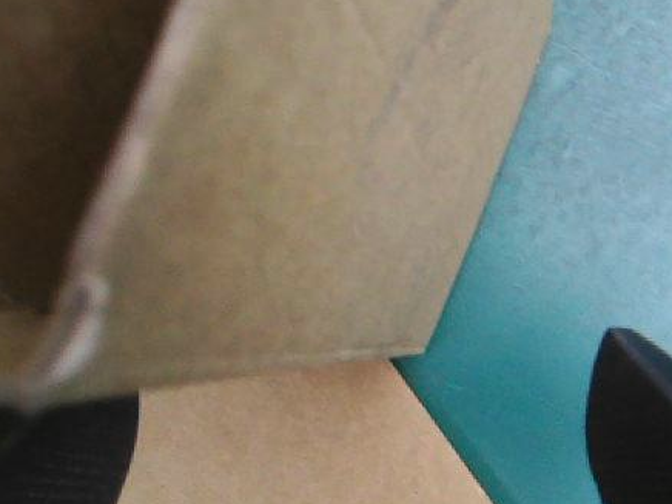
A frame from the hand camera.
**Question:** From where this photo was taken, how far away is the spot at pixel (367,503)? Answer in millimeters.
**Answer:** about 225 millimeters

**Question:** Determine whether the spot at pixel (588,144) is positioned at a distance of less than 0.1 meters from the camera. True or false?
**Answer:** false

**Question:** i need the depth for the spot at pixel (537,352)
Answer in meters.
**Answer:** about 0.22 meters

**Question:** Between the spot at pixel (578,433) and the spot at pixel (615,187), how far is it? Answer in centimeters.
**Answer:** about 7 centimeters

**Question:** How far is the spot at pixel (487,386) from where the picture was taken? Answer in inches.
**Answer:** about 9 inches

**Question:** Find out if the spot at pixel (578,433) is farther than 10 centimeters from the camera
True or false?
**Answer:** true

